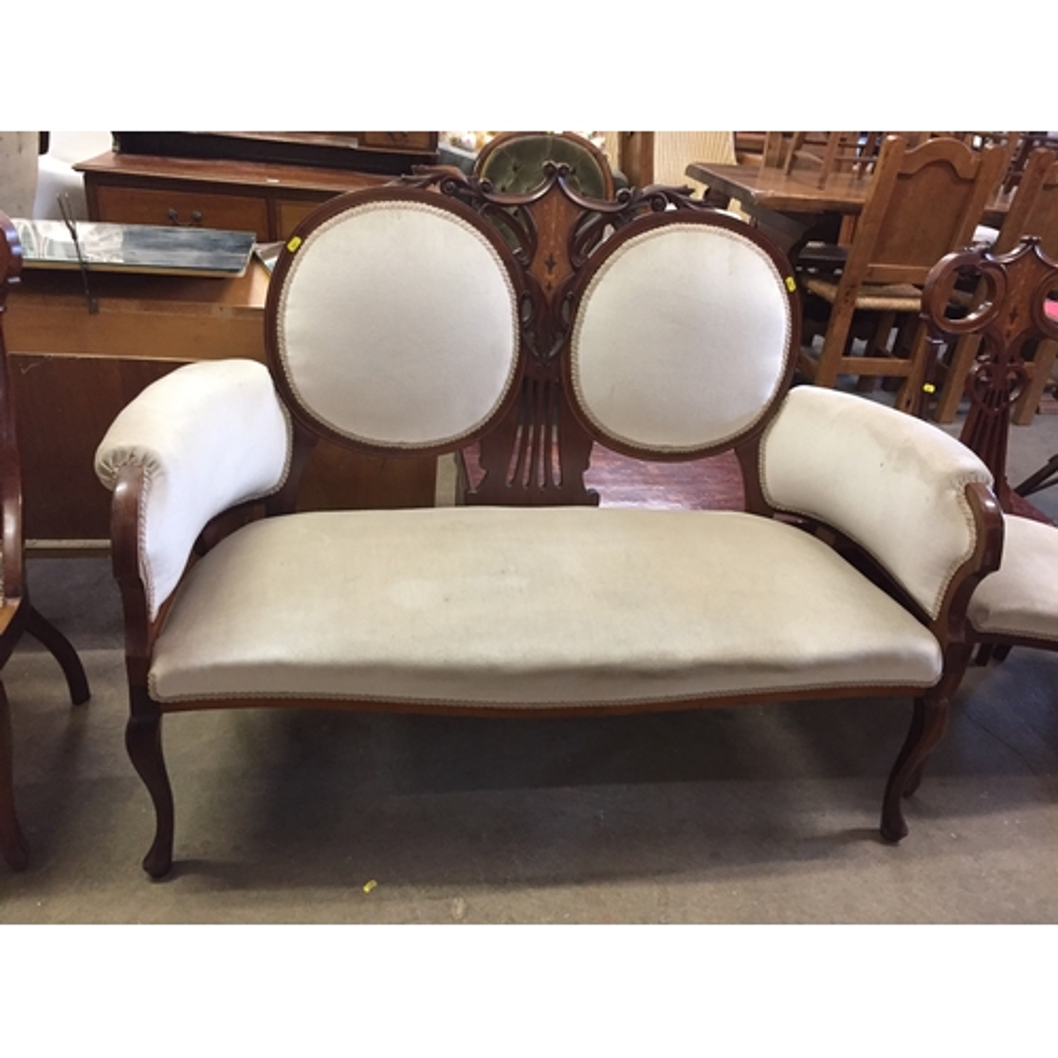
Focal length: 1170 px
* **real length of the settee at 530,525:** 1.28 meters
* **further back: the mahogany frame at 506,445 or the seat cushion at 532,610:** The mahogany frame
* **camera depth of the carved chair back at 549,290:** 1.77 meters
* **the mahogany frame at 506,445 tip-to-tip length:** 1.30 meters
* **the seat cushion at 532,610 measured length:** 1.01 meters
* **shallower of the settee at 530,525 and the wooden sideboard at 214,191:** The settee
